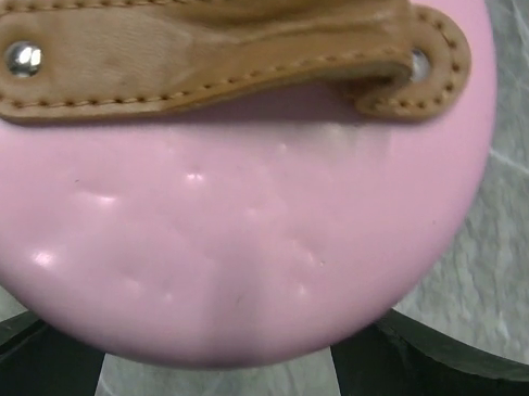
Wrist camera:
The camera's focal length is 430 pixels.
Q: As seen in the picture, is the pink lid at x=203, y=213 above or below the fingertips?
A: In the picture, the pink lid at x=203, y=213 is above the fingertips.
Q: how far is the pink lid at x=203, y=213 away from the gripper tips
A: 8.4 cm, roughly.
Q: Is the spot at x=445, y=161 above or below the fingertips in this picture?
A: In the picture, the spot at x=445, y=161 is above the fingertips.
